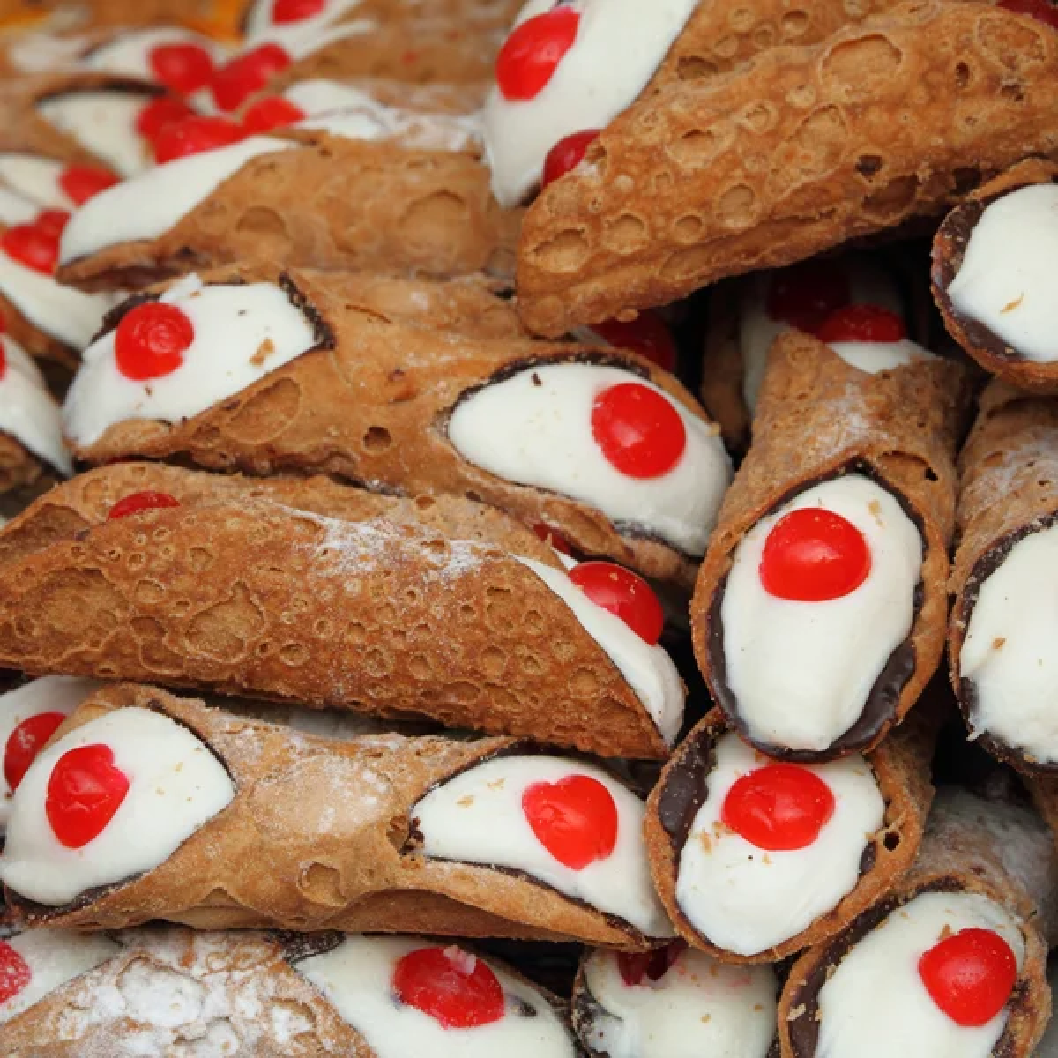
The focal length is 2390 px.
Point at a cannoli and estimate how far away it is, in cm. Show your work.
Pixel: (409, 409)
Edges: (92, 346), (727, 478)
Size in the image = √((727 - 92)² + (478 - 346)²) = 649 px
Physical size ≈ 12.9 cm
Distance = focal length · physical size / size in the image = 2390 · 12.9 / 649 = 47.5 cm
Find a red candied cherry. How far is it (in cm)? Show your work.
Pixel: (778, 806)
Edges: (722, 810), (833, 803)
Size in the image = √((833 - 722)² + (810 - 803)²) = 111 px
Physical size ≈ 2.0 cm
Distance = focal length · physical size / size in the image = 2390 · 2.0 / 111 = 43.1 cm
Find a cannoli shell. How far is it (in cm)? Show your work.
Pixel: (321, 843)
Edges: (9, 891), (644, 938)
Size in the image = √((644 - 9)² + (938 - 891)²) = 637 px
Physical size ≈ 11.6 cm
Distance = focal length · physical size / size in the image = 2390 · 11.6 / 637 = 43.5 cm
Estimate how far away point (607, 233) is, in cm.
46.5
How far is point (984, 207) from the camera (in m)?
0.449
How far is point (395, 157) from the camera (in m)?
0.519
